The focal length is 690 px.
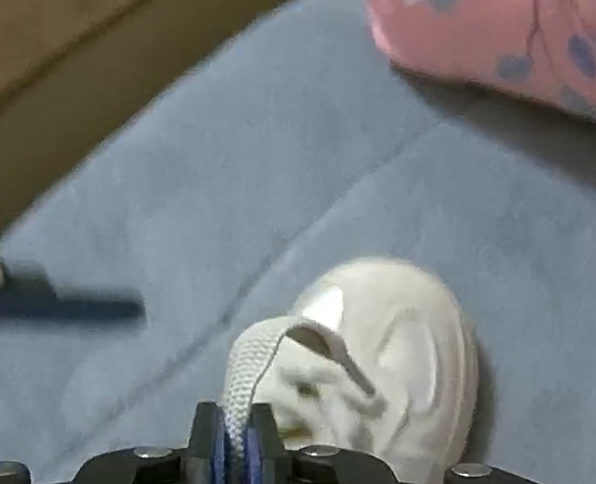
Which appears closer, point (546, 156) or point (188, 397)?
point (188, 397)

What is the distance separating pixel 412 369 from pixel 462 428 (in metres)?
0.039

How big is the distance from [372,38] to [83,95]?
456 millimetres

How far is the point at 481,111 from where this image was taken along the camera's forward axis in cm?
44.3

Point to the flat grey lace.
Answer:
(251,373)

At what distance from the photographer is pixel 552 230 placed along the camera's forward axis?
1.243ft

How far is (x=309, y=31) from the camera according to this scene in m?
0.520

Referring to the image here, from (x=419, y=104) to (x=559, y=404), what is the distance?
22.5 centimetres

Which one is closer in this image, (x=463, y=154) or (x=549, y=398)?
(x=549, y=398)

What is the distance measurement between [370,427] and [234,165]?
0.229 meters

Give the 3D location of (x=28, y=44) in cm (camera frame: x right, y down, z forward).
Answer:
(-30.5, -23.0, 72.8)

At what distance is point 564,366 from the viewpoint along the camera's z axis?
1.082 ft

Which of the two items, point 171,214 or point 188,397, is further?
point 171,214

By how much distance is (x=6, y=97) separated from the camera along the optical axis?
0.745 meters

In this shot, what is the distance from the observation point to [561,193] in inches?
15.49

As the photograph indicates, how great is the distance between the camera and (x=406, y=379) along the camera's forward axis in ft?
0.941

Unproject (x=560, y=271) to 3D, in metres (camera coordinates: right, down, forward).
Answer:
(0.145, 0.015, 0.362)

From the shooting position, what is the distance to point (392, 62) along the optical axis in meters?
0.483
